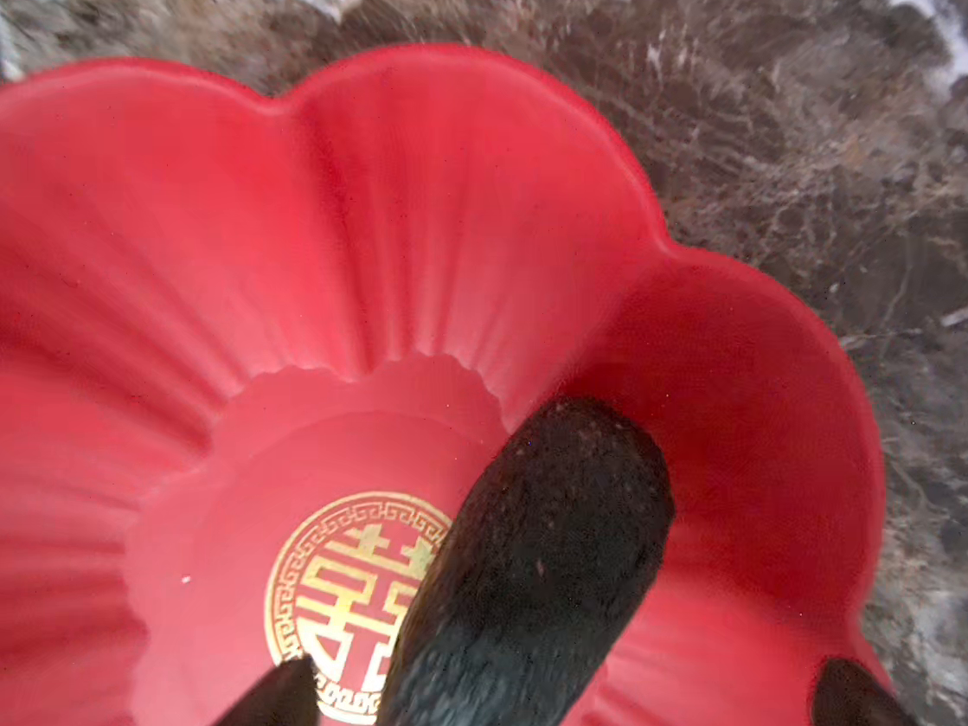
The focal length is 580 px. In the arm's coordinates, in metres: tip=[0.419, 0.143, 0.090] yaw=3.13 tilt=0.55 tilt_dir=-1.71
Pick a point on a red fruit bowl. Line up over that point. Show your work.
Red fruit bowl: pixel (120, 452)
Going straight down, the gripper lands at: (545, 625)
Error right in the image ≈ -0.107 m
Error up in the image ≈ 0.032 m
Image right, in the arm's axes = (cos(yaw), sin(yaw)) = (cos(3.13), sin(3.13)) = (-1.000, 0.012)
Image up, in the arm's axes = (-sin(yaw), cos(yaw)) = (-0.012, -1.000)
Move = error right × image right + error up × image up = -0.107 × (-1.000, 0.012) + 0.032 × (-0.012, -1.000) = (0.107, -0.033) m
New position = tip + move = (0.419, 0.143) + (0.107, -0.033) = (0.526, 0.110) m
Distance to move = √(0.107² + (-0.033)²) = 0.112 m
Lined up already (within 0.02 m)? 0.112 ≥ 0.02, so no
